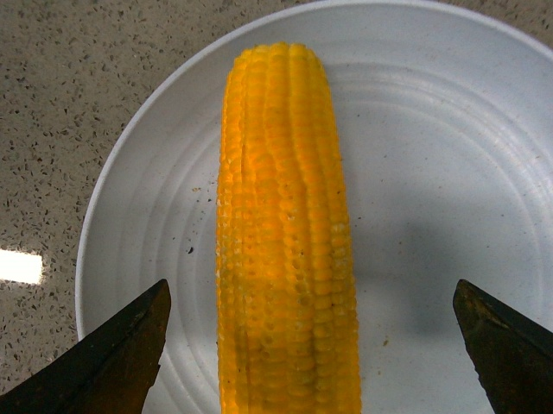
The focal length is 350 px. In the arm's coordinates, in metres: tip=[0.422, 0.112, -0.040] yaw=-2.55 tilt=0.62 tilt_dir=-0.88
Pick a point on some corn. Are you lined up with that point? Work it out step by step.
Corn: at (289, 353)
Going straight down, the gripper lands at: (303, 286)
Error right in the picture ~ -0.004 m
Error up in the picture ~ -0.020 m
Picture right, in the arm's axes = (cos(yaw), sin(yaw)) = (cos(-2.55), sin(-2.55)) = (-0.830, -0.558)
Picture up, in the arm's axes = (-sin(yaw), cos(yaw)) = (0.558, -0.830)
Move = error right * picture right + error up * picture up = -0.004 * (-0.830, -0.558) + (-0.020) * (0.558, -0.830) = (-0.008, 0.019) m
Goal = tip + move = (0.422, 0.112) + (-0.008, 0.019) = (0.414, 0.131) m
Distance to move = sqrt((-0.008)**2 + 0.019**2) = 0.021 m
Lined up (within 0.02 m)? 0.021 >= 0.02, so no
